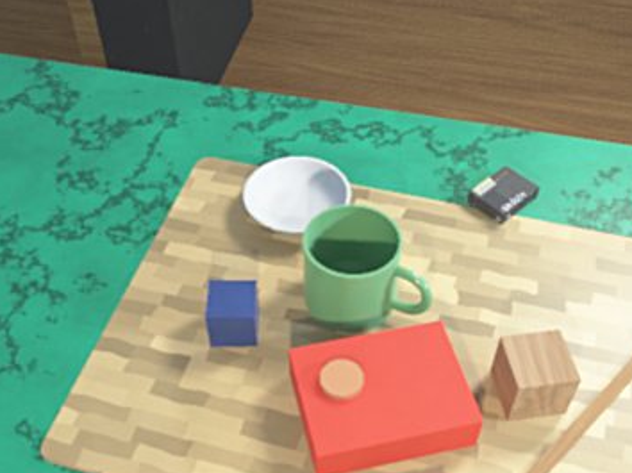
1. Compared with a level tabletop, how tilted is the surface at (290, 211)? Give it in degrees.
0
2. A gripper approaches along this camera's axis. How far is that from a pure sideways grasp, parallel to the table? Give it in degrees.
47
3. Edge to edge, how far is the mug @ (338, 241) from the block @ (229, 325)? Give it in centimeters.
4.2
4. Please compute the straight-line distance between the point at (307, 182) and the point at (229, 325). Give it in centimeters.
21.2
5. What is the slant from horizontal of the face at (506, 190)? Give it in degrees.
0
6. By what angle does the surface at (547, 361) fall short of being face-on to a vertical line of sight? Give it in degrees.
0
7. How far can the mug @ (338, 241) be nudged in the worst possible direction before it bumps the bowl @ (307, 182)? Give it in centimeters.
2.7
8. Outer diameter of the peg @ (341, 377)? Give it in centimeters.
3.4
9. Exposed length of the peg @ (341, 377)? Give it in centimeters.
0.6
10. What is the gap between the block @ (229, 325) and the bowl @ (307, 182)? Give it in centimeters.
7.8
